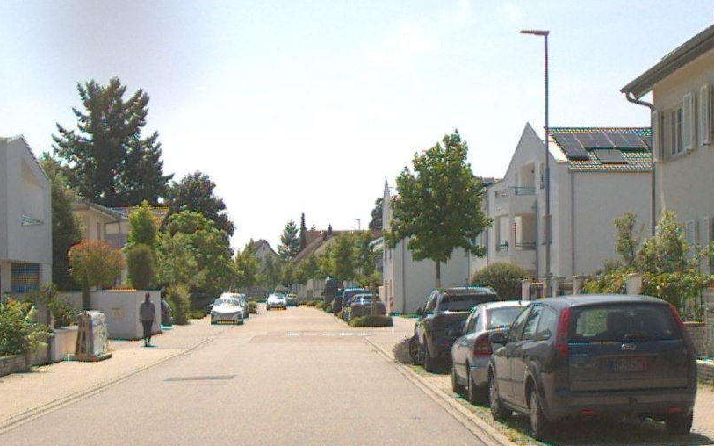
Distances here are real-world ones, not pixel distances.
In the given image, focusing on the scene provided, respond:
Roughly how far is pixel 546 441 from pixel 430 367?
48.1 feet

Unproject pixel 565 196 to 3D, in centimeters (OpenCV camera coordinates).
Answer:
(1053, -130, 7192)

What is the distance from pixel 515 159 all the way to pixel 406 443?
213 ft

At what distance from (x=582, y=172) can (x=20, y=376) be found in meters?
47.0

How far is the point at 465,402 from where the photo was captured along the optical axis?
22293 millimetres

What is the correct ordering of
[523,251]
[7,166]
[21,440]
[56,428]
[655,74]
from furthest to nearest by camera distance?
[523,251], [7,166], [655,74], [56,428], [21,440]

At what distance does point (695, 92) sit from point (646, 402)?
20863 mm

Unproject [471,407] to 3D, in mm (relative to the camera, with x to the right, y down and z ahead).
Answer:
(1689, 2607, 20901)

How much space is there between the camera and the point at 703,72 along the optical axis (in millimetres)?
33395

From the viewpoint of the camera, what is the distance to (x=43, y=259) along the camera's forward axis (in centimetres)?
5737

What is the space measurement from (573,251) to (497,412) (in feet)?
179

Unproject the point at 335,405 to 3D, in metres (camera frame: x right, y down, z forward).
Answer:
(-0.35, 2.69, 21.86)

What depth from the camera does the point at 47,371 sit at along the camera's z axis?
32269mm

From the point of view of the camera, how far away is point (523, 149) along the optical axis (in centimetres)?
7819

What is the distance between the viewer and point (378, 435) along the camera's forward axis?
16829mm

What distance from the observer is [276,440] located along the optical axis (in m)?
16.1

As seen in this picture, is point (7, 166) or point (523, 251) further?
point (523, 251)

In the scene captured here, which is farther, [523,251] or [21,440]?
[523,251]

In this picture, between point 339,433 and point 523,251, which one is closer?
point 339,433

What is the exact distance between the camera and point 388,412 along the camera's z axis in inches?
806

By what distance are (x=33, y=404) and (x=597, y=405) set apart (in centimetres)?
1116

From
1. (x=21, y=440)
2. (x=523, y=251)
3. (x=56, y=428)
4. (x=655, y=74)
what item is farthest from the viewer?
(x=523, y=251)

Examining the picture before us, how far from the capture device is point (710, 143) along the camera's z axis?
3250 centimetres
